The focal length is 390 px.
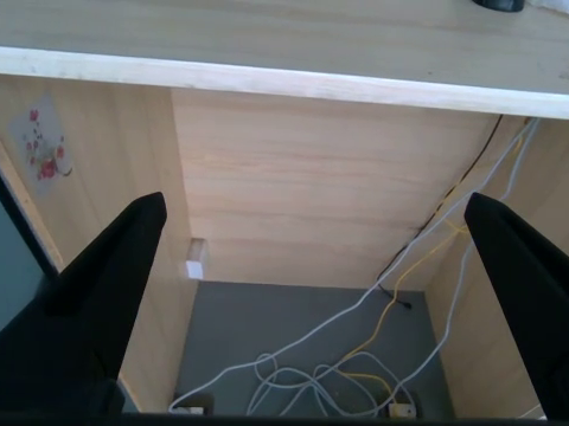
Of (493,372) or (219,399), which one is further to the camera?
(219,399)

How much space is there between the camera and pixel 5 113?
0.313m

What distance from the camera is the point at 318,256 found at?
3.767 feet

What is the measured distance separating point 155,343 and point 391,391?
2.109ft

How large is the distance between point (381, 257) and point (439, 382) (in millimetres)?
377

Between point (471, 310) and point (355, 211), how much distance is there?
38.7cm

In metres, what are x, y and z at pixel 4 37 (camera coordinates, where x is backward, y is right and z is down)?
(-0.250, -0.172, -0.108)

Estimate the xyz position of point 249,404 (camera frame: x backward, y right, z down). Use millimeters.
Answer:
(-1023, -88, 497)

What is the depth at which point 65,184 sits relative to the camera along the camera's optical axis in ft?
1.350

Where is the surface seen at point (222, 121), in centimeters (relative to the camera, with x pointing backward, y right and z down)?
(-83.1, -12.6, -18.9)

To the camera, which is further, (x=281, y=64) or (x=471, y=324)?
(x=471, y=324)

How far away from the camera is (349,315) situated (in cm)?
119.3

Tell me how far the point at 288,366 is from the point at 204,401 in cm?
23.8

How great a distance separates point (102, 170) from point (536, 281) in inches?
19.57

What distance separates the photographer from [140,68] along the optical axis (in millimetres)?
243

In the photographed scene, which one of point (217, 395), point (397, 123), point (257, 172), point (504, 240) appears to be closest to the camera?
point (504, 240)

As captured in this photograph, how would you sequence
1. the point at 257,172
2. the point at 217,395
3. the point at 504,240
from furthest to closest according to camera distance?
the point at 217,395
the point at 257,172
the point at 504,240

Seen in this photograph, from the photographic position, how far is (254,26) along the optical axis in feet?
0.981

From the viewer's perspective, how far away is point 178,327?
1.012m

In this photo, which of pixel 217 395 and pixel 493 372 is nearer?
pixel 493 372

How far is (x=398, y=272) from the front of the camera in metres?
1.195

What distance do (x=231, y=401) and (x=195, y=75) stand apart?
0.974 meters

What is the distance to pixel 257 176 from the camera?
93.8 cm
